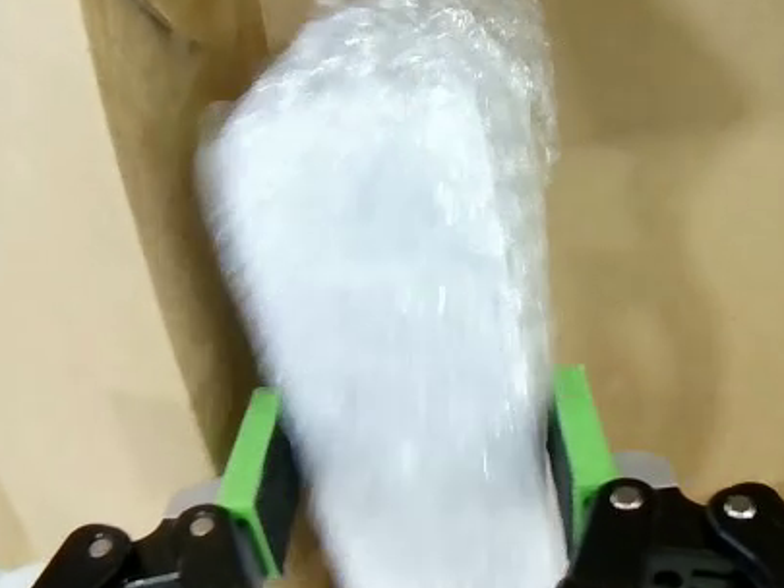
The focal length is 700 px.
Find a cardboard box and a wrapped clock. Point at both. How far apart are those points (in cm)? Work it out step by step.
Cardboard box: pixel (755, 91), depth ≈ 18.3 cm
Wrapped clock: pixel (390, 323), depth ≈ 12.4 cm
Offset across the image ≈ 11.6 cm
Depth offset = 18.3 - 12.4 = 5.9 cm
Distance = √(offset across the image² + depth offset²) = √(11.6² + 5.9²) = 13.0 cm
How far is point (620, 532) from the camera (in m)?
0.093
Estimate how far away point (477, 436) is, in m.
0.129
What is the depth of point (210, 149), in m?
0.130
